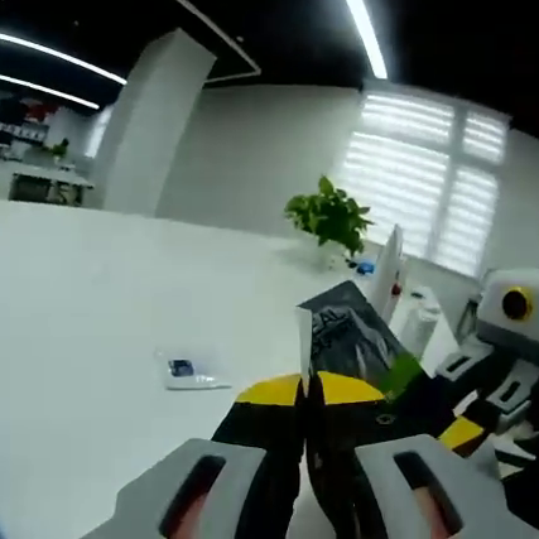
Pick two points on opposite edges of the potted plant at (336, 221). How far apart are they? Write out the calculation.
Physical size ≈ 33.2 cm
Endpoints: (301, 194), (362, 241)
Apparent size = √((362 - 301)² + (241 - 194)²) = 77 px
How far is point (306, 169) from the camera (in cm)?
272.1
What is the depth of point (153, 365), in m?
0.207
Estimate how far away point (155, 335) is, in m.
0.257
